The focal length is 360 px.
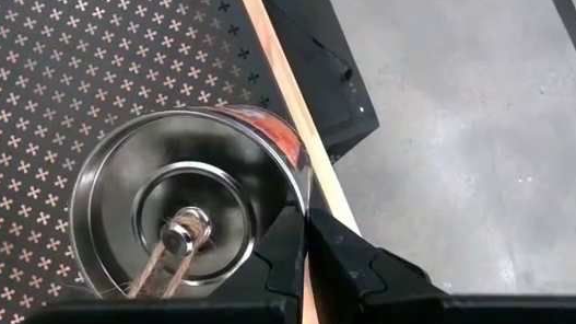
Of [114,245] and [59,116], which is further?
[59,116]

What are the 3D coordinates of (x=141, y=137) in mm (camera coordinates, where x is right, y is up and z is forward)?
(-48, 8, 114)

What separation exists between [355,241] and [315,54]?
601 millimetres

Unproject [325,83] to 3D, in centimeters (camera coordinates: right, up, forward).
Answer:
(6.7, 14.2, 64.4)

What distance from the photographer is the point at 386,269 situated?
67 millimetres

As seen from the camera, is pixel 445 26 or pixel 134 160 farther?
pixel 445 26

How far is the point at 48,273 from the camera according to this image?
0.192m

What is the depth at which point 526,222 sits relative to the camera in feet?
3.769

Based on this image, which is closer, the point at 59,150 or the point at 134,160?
the point at 134,160

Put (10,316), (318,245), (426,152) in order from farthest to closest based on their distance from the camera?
(426,152), (10,316), (318,245)

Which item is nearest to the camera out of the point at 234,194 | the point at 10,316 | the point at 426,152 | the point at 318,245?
the point at 318,245

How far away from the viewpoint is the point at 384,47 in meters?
1.133

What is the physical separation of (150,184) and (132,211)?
0.012m

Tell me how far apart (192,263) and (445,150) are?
114.0 cm

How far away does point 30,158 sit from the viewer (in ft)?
0.641

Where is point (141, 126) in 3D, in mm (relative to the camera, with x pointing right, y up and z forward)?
(-48, 12, 114)

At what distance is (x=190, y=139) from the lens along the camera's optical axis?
0.370ft

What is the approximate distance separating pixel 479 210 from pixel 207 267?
3.919 ft

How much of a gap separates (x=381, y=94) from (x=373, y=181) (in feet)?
0.896

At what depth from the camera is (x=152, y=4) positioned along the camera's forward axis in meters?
0.210

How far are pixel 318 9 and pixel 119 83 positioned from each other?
1.775ft

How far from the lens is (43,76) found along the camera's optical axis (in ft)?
0.655

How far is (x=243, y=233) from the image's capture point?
0.116 meters
